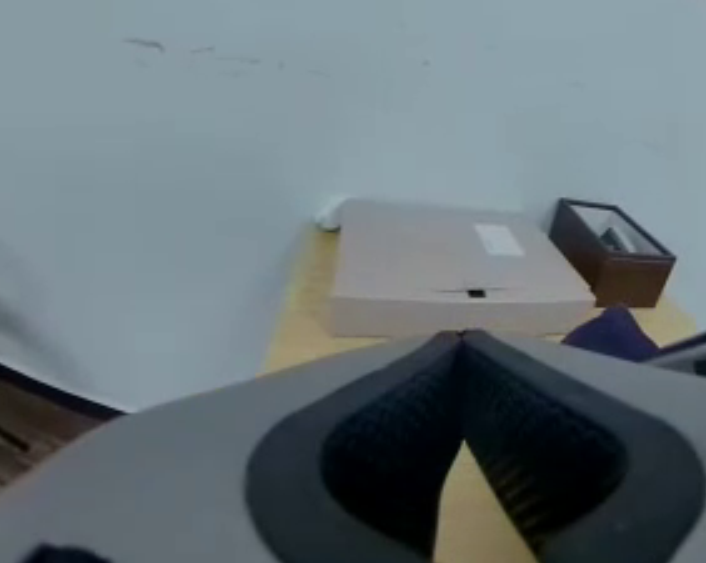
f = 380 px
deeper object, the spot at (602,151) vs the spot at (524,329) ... the spot at (602,151)
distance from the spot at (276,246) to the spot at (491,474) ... 24.5 inches
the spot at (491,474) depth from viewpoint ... 4.2 inches
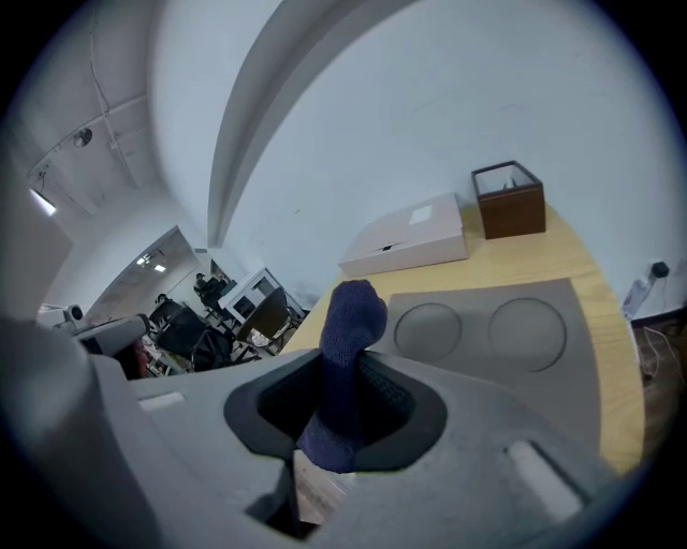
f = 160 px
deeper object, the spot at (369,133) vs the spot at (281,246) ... the spot at (281,246)
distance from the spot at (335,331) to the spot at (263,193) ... 39.2 inches
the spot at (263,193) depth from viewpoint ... 33.1 inches
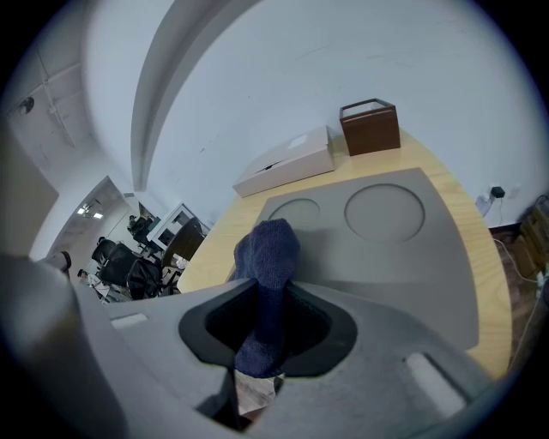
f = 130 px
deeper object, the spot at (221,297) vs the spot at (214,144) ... the spot at (214,144)
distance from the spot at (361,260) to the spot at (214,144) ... 31.4 inches
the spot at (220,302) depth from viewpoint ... 2.5 inches
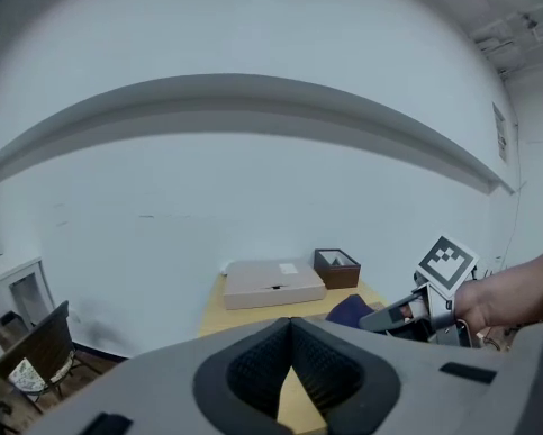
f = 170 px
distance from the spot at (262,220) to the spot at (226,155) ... 11.9 inches
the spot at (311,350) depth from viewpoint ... 2.9 inches
